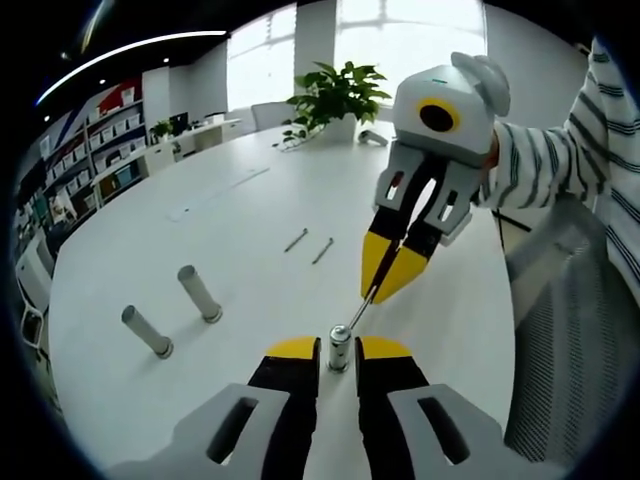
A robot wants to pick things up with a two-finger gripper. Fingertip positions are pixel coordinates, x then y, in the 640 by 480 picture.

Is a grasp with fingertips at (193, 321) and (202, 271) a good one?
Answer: Yes

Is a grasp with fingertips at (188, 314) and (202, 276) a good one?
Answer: Yes

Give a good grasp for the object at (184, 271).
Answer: [[183, 306], [215, 283]]

